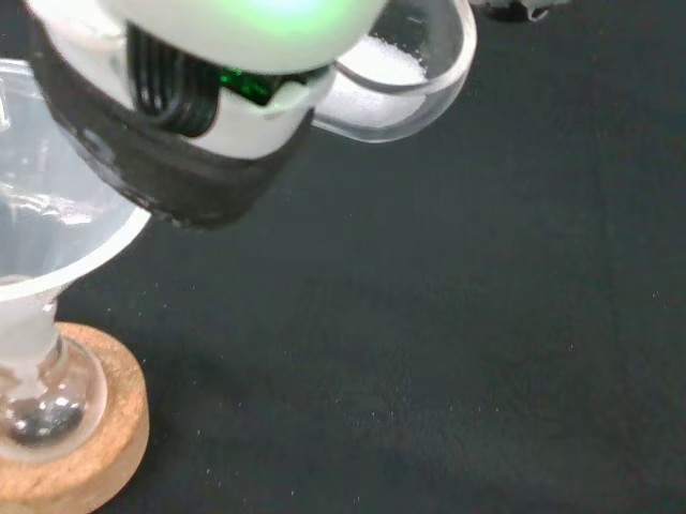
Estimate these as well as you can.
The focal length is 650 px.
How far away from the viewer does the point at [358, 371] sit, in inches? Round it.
Estimated at 13 inches.
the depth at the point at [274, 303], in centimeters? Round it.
Somewhere near 35 centimeters.
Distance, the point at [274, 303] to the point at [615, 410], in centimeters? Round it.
Around 18 centimeters, point to point.
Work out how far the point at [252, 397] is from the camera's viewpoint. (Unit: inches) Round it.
12 inches.
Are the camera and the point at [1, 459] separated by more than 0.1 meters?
Yes.
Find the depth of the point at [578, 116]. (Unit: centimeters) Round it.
The point at [578, 116] sits about 53 centimeters away.
